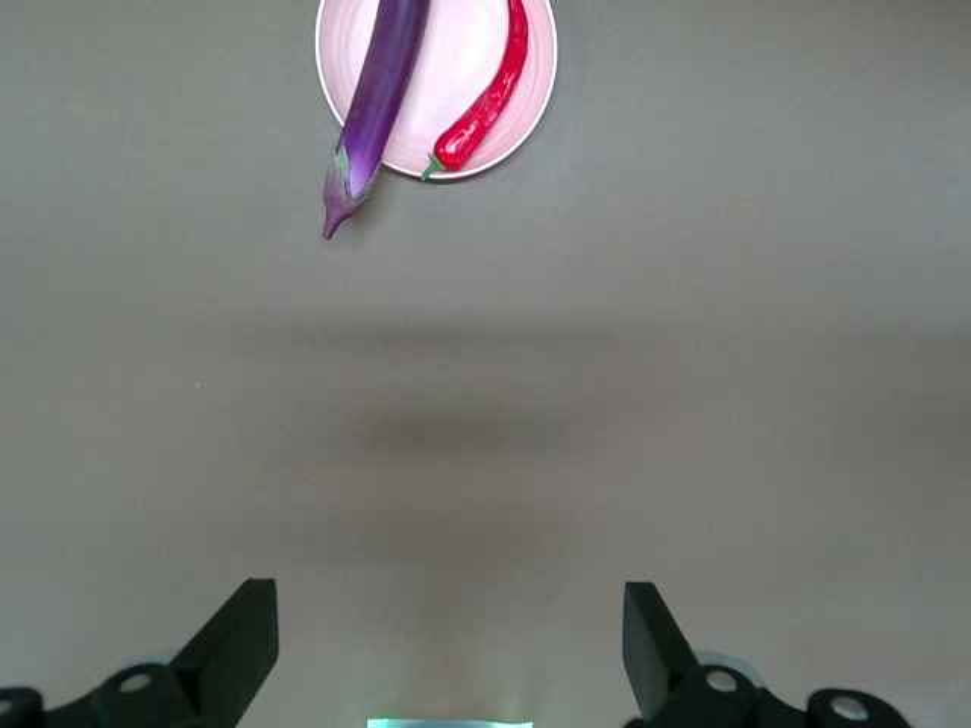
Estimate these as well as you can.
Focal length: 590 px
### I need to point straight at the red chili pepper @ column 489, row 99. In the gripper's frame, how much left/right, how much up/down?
9 millimetres right and 259 millimetres up

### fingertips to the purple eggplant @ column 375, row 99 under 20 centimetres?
no

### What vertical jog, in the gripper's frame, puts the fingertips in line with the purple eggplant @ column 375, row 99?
250 millimetres up

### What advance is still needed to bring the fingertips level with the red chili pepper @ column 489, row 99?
348 millimetres

